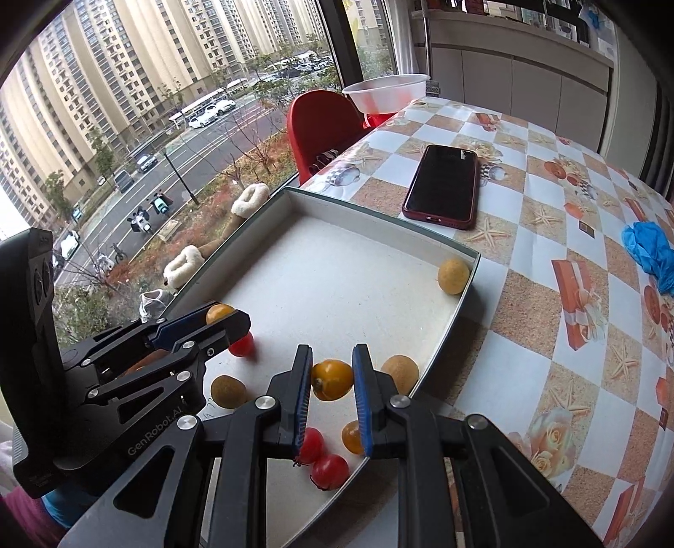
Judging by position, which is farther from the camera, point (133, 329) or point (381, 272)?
point (381, 272)

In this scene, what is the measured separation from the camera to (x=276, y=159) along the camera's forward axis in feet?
5.585

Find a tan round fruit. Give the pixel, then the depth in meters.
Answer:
(400, 372), 0.148 meters

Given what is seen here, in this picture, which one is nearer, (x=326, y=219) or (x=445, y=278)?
(x=445, y=278)

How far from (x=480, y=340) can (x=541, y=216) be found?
182 mm

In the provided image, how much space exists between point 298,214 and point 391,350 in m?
0.185

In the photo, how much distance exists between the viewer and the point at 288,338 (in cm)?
20.3

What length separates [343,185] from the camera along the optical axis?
0.305 meters

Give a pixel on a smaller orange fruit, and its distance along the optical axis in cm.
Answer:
(332,380), 10.7 cm

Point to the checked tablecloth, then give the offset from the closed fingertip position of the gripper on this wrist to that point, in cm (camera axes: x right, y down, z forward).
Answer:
(548, 337), offset (17.2, 0.3, 2.0)

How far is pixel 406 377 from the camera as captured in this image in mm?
147

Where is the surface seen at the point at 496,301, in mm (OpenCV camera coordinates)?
(136, 11, 182)

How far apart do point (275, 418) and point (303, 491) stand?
4.43 inches

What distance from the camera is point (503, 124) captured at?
34.4 cm

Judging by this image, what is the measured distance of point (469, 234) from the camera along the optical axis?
0.741 ft

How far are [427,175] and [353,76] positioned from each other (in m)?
1.117

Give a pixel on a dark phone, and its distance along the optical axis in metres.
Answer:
[445,186], 0.259 metres

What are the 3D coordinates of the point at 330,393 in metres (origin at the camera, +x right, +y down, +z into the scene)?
(0.000, 0.046, 0.106)

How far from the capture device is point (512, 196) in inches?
9.41

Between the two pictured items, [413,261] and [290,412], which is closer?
[290,412]

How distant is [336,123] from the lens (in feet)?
2.712
